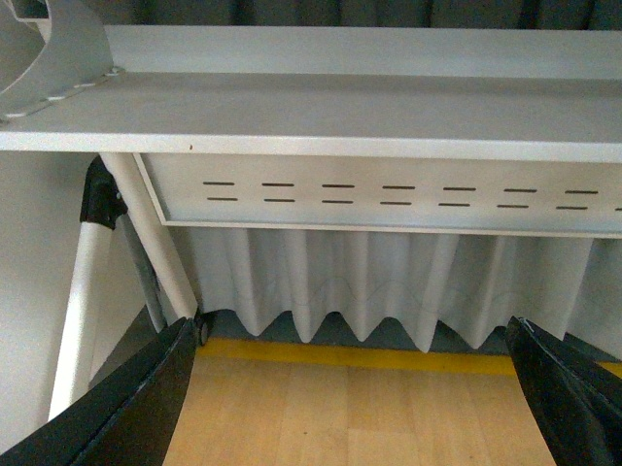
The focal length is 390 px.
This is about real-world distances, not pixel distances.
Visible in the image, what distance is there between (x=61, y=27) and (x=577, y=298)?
905mm

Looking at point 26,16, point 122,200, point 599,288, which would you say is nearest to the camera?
point 26,16

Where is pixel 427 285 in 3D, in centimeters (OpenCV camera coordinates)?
(22.1, 9.0, 73.7)

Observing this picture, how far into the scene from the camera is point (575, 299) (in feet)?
2.175

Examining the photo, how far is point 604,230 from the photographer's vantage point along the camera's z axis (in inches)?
22.82

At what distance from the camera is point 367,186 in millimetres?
557

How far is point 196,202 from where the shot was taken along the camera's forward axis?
1.929 ft

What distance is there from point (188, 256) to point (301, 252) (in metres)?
0.232

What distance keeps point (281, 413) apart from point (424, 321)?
32.6 centimetres

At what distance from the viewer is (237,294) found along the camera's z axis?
0.800 meters

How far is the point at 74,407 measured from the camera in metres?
0.068

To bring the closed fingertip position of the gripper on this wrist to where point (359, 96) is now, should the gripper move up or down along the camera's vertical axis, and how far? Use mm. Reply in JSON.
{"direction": "up", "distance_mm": 197}

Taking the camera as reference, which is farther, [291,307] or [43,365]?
[291,307]

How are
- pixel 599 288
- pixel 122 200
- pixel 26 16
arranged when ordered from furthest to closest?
pixel 599 288 → pixel 122 200 → pixel 26 16

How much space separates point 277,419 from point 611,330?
0.597 meters

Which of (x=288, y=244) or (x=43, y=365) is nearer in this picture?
(x=43, y=365)

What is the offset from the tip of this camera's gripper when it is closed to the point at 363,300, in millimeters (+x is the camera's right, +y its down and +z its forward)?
(96, 100, 662)

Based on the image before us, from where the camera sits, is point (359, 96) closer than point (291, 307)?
Yes

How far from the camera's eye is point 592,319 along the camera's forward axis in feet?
2.260

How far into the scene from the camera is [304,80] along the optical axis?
517mm

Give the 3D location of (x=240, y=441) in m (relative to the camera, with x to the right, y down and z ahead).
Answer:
(-0.119, 0.344, 0.653)

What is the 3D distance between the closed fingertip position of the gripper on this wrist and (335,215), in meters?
0.491

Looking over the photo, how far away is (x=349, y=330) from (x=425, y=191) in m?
0.385

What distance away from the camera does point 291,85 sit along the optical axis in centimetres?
50.5

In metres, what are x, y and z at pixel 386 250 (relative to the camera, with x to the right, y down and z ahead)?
(0.143, 0.023, 0.735)

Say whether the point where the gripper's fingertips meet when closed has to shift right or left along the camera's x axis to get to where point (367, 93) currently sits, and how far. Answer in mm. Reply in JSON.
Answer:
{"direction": "right", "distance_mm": 63}
